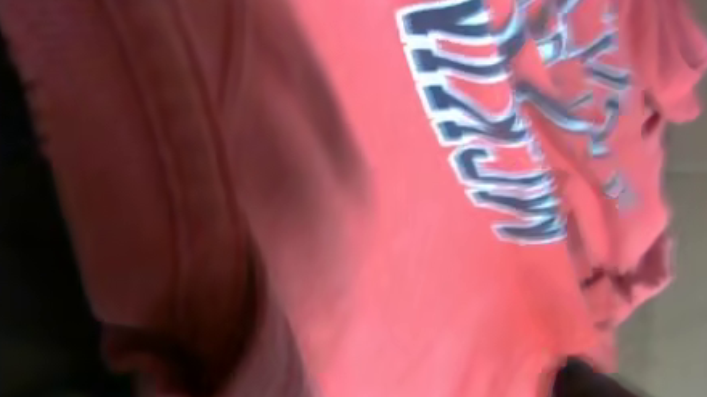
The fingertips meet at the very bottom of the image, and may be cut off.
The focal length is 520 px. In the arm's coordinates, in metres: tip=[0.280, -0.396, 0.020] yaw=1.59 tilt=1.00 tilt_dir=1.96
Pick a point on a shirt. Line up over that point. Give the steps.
Shirt: at (378, 233)
Spot straight below the gripper: (292, 360)
Offset right in the image ≈ 0.047 m
Offset up in the image ≈ 0.017 m
Image right, in the arm's axes = (cos(yaw), sin(yaw)) = (cos(1.59), sin(1.59)) = (-0.019, 1.000)
Image up, in the arm's axes = (-sin(yaw), cos(yaw)) = (-1.000, -0.019)
Move = offset right * image right + offset up * image up = 0.047 * (-0.019, 1.000) + 0.017 * (-1.000, -0.019) = (-0.018, 0.047) m
Target = tip + move = (0.280, -0.396) + (-0.018, 0.047) = (0.262, -0.349) m
Distance to move = sqrt((-0.018)^2 + 0.047^2) = 0.050 m
Already lined up (within 0.02 m)? 0.050 >= 0.02, so no
